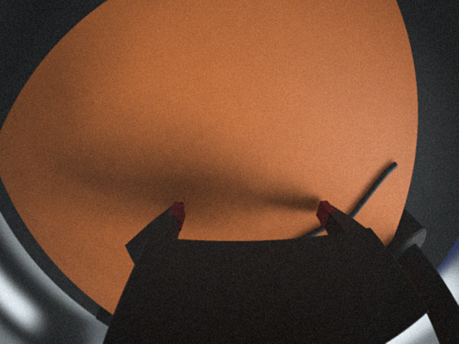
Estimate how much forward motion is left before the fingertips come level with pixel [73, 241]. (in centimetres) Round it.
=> about 1 centimetre
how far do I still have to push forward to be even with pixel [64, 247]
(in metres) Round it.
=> about 0.01 metres
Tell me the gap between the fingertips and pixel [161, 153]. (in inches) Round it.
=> about 3 inches
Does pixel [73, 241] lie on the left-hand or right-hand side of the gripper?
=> left
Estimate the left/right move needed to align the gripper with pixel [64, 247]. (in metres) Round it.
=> 0.28 metres to the left
